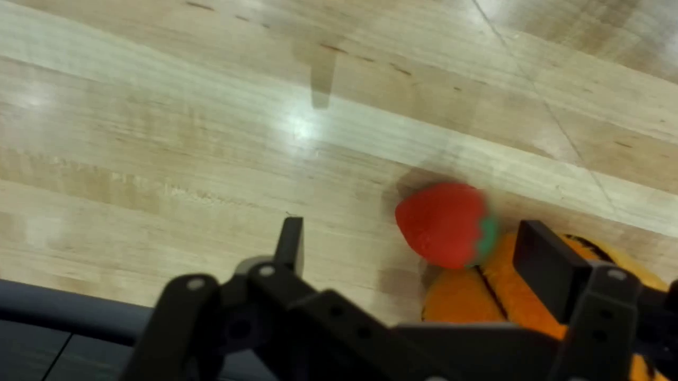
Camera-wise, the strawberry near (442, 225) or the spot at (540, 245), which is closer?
Of the strawberry near (442, 225) and the spot at (540, 245), the lower depth value goes to the spot at (540, 245).
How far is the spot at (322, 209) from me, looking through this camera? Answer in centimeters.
The camera is separated from the spot at (322, 209) by 23.3 centimeters.
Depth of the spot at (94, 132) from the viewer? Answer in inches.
The spot at (94, 132) lies at roughly 8.1 inches from the camera.
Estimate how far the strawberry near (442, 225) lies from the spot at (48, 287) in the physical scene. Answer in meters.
Taking depth into account, the spot at (48, 287) and the strawberry near (442, 225) are 0.278 meters apart.
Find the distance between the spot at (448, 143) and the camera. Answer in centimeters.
The distance from the camera to the spot at (448, 143) is 20.6 centimeters.
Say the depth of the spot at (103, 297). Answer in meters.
The spot at (103, 297) appears at a camera distance of 0.283 meters.
